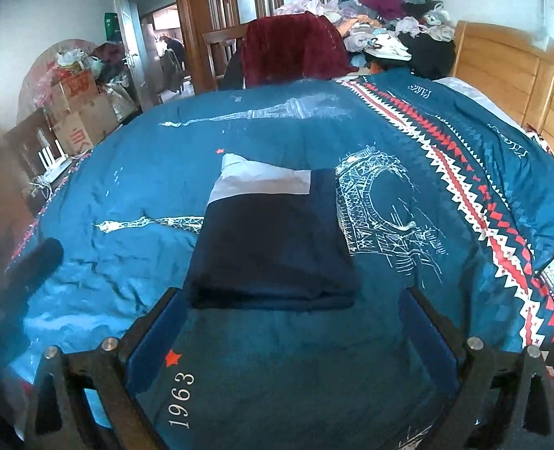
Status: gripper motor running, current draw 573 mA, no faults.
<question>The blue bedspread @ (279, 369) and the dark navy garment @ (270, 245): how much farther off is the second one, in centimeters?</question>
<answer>about 10.2 cm</answer>
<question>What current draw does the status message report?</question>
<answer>The status message reports a current draw of 573 mA.</answer>
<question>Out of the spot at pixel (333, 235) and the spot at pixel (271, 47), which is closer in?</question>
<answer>the spot at pixel (333, 235)</answer>
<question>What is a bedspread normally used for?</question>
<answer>A bedspread is normally used to cover a bed.</answer>
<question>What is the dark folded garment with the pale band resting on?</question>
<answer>It is resting on the blue bedspread.</answer>
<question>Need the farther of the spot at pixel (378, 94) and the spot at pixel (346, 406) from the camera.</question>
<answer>the spot at pixel (378, 94)</answer>
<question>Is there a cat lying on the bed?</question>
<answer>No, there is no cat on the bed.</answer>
